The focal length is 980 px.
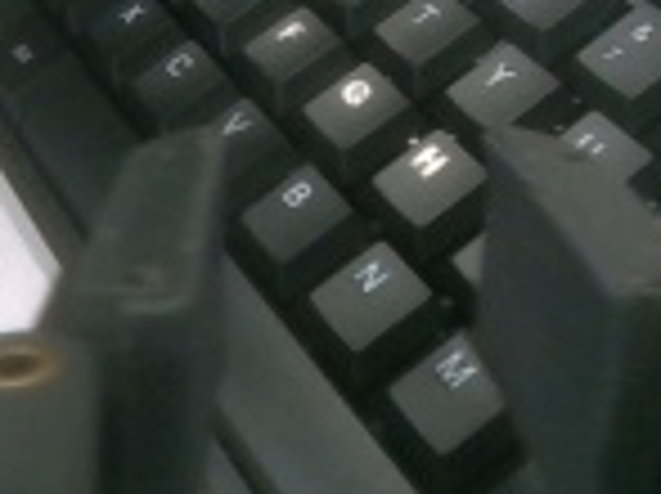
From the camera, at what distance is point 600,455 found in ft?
0.259

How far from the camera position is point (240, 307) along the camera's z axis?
14.9 cm

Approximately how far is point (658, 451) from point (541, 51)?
0.312ft

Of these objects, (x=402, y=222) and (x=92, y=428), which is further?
(x=402, y=222)

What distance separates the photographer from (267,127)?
0.163m

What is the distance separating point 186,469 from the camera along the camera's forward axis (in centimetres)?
7.7

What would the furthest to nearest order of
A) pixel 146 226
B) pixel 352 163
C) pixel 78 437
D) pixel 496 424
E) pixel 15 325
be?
pixel 15 325, pixel 352 163, pixel 496 424, pixel 146 226, pixel 78 437

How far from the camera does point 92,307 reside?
0.073 metres

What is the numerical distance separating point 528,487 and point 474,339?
0.066 feet

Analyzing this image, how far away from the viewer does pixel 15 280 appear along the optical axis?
18.2 centimetres

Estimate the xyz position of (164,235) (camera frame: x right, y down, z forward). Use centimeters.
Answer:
(-1.4, -0.1, 8.2)

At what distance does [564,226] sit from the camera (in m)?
0.084

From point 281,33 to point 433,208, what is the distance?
46mm

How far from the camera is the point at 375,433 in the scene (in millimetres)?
139

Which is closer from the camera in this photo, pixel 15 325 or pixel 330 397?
pixel 330 397

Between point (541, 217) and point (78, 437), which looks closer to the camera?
point (78, 437)

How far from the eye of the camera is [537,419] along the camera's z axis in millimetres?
91

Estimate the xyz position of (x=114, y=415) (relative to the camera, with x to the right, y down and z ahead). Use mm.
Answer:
(-16, 12, 73)

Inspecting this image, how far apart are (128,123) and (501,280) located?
10.0 centimetres

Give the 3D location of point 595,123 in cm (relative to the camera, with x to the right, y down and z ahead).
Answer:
(4.0, -1.9, 14.9)

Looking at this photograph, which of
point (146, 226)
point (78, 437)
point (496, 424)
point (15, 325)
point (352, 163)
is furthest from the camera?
point (15, 325)
